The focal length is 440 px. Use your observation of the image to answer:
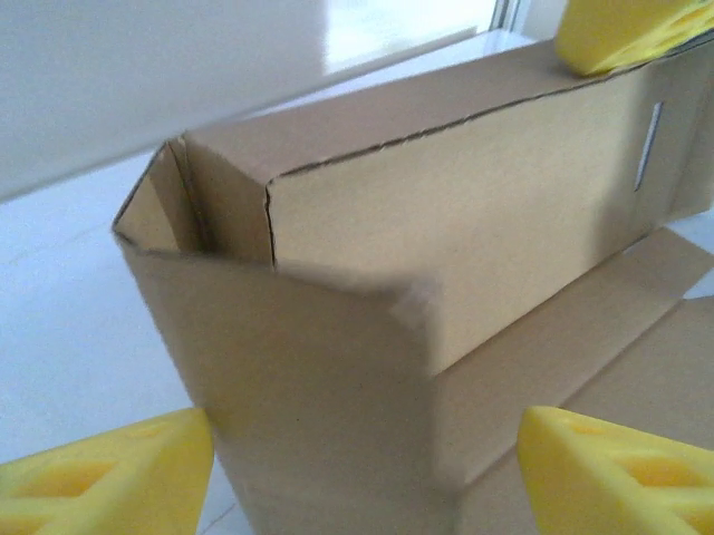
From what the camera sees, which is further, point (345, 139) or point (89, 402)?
point (89, 402)

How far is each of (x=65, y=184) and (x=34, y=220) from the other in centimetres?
4.4

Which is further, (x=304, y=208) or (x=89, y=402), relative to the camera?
(x=89, y=402)

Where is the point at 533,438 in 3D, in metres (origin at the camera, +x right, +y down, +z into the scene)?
(0.035, 0.034, 0.087)

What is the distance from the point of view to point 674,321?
275 millimetres

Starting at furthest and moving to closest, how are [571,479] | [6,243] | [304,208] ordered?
[6,243] > [304,208] > [571,479]

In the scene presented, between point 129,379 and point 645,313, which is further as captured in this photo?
point 645,313

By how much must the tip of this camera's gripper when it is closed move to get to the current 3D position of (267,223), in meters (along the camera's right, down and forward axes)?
(-0.021, -0.044, 0.002)

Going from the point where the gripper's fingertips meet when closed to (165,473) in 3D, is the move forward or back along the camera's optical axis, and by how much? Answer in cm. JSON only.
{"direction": "back", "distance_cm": 1.9}

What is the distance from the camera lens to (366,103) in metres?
0.122

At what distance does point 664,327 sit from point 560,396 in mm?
96

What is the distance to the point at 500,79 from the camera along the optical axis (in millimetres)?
141

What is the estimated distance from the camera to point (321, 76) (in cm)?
51.9

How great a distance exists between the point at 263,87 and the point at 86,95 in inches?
6.91

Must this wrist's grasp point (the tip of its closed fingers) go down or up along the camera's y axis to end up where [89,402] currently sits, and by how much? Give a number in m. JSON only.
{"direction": "down", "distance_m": 0.034}

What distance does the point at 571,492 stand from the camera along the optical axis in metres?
0.072

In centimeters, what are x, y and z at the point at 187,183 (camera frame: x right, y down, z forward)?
(-4.3, -2.1, 11.2)

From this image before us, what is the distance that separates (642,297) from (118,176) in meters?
0.399

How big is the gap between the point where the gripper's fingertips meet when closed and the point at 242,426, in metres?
0.026

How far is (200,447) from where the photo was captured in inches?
3.51

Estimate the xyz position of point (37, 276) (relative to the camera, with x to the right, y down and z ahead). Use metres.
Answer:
(-0.203, 0.006, 0.276)

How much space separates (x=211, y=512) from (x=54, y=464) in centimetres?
14.0

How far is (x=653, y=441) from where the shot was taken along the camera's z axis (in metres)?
0.073

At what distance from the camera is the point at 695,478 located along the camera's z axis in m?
0.064

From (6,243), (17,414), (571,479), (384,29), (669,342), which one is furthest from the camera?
(384,29)

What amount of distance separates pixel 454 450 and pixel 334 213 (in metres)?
0.156

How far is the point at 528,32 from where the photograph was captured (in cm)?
70.1
